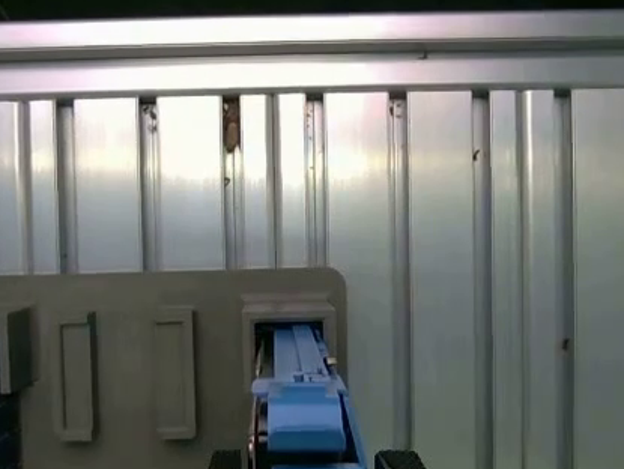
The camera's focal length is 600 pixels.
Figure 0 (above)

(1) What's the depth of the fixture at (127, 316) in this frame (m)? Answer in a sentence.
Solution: The fixture at (127, 316) is at a depth of 0.27 metres.
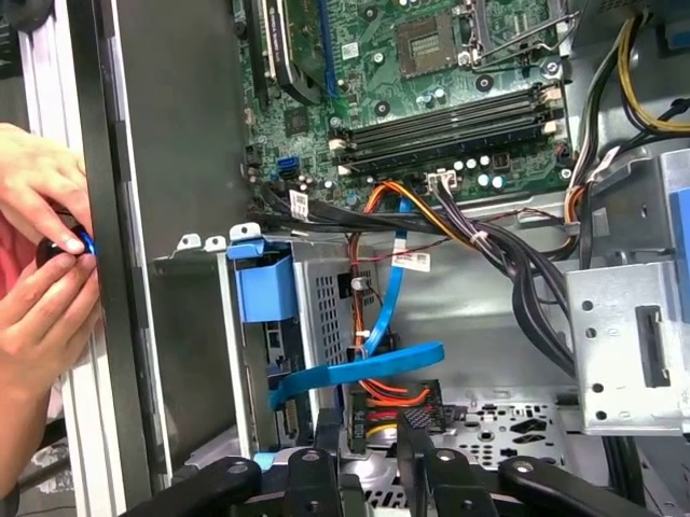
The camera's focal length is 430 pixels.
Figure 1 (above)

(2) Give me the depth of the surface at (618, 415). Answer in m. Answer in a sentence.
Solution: The surface at (618, 415) appears at a camera distance of 0.15 metres.
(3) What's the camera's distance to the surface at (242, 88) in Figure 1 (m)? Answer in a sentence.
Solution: By my estimate, the surface at (242, 88) in Figure 1 is 0.37 metres from the camera.
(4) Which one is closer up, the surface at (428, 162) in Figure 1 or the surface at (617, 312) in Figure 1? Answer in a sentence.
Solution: The surface at (428, 162) in Figure 1 and the surface at (617, 312) in Figure 1 differ in depth, and the closer of them is the surface at (617, 312) in Figure 1.
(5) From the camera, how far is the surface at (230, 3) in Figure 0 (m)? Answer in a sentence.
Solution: The surface at (230, 3) in Figure 0 lies at roughly 1.03 metres from the camera.
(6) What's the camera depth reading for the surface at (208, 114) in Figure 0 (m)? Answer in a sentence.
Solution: Relative to the camera, the surface at (208, 114) in Figure 0 sits at a depth of 0.29 metres.
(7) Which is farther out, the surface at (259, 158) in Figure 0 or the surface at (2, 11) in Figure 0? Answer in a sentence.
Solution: Looking at the surface at (259, 158) in Figure 0 and the surface at (2, 11) in Figure 0, the one further back is the surface at (2, 11) in Figure 0.
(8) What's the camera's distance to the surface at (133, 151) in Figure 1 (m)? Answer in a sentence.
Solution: From the lens, the surface at (133, 151) in Figure 1 is about 0.22 metres away.
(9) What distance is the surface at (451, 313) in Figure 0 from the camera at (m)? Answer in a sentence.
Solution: The z-distance from the camera to the surface at (451, 313) in Figure 0 is 0.29 metres.
